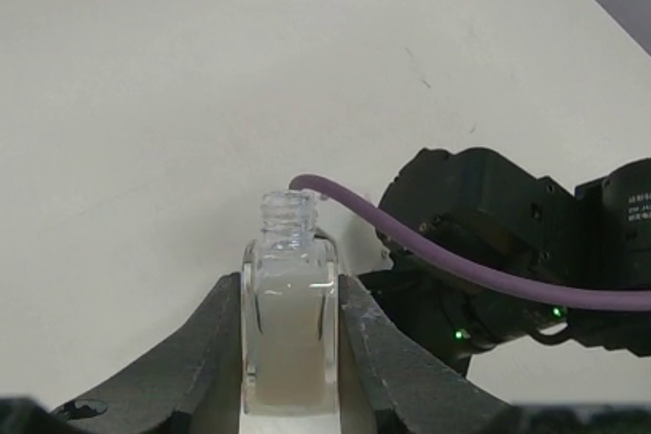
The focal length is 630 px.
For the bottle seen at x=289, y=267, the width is 19 millimetres.
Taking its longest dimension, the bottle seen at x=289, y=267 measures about 47 millimetres.
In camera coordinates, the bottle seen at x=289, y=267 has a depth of 128 millimetres.
